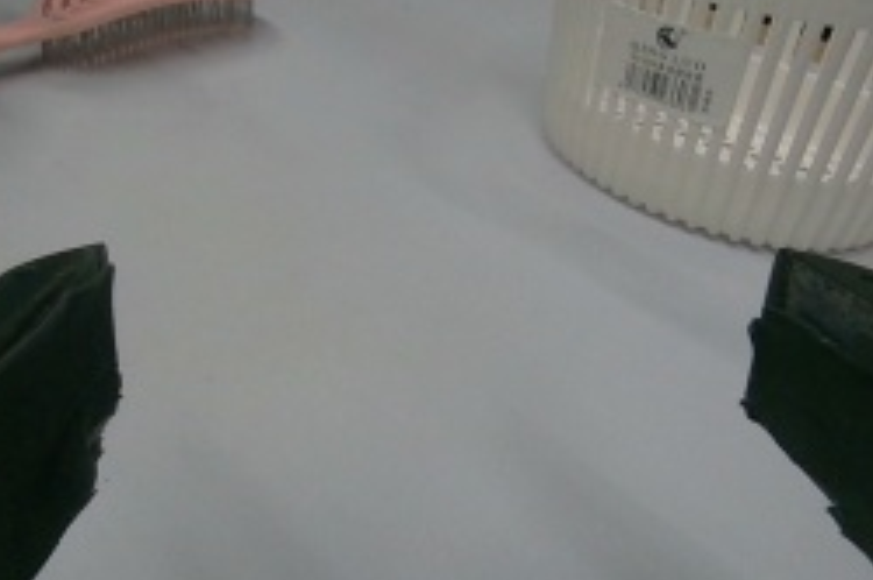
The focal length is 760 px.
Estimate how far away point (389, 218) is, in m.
0.282
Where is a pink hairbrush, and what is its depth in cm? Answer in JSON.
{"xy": [123, 5], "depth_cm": 38.6}
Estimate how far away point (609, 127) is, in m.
0.280
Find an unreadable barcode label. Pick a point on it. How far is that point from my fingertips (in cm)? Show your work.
Where the fingertips would meet: pixel (414, 288), depth ≈ 11.2 cm
Unreadable barcode label: pixel (672, 64), depth ≈ 24.7 cm
Forward = object depth - fingertip depth = 24.7 - 11.2 = 13.5 cm
Right of the fingertips ≈ 9.5 cm
Down from the fingertips ≈ -6.5 cm
Distance = √(forward² + right² + down²) = √(13.5² + 9.5² + (-6.5)²) = 17.7 cm
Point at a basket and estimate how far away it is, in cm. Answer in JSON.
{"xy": [794, 22], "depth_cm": 21.9}
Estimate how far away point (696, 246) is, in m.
0.268
